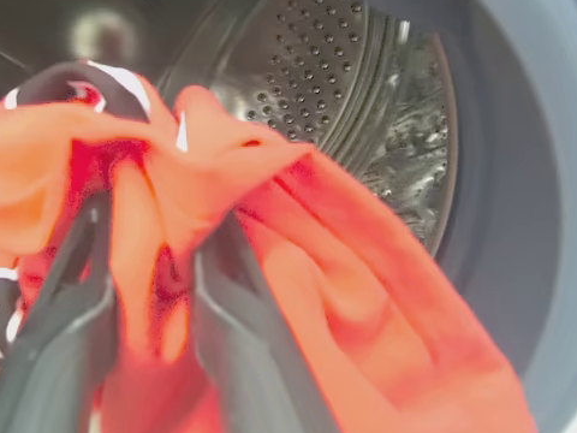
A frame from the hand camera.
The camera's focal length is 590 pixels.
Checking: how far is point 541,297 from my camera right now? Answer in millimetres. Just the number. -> 216
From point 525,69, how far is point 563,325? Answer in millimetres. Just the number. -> 91
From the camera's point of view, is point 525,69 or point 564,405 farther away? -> point 564,405
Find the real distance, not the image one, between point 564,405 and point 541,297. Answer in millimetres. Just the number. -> 40
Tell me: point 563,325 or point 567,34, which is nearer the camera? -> point 567,34
